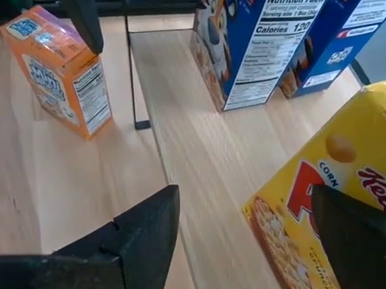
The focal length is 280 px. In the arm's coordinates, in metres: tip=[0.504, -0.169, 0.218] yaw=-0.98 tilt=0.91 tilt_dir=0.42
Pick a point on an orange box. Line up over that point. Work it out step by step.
Orange box: at (57, 69)
Where the gripper would land: (214, 237)
Gap right in the image ~ -0.136 m
Gap up in the image ~ 0.140 m
Image right, in the arm's axes = (cos(yaw), sin(yaw)) = (cos(-0.98), sin(-0.98)) = (0.557, -0.830)
Image up, in the arm's axes = (-sin(yaw), cos(yaw)) = (0.830, 0.557)
Move = gap right * image right + gap up * image up = -0.136 * (0.557, -0.830) + 0.140 * (0.830, 0.557) = (0.040, 0.191) m
Target = tip + move = (0.504, -0.169) + (0.040, 0.191) = (0.544, 0.022) m
Distance to move = sqrt(0.040**2 + 0.191**2) = 0.195 m
Lined up before the move (within 0.02 m)? 0.195 >= 0.02, so no
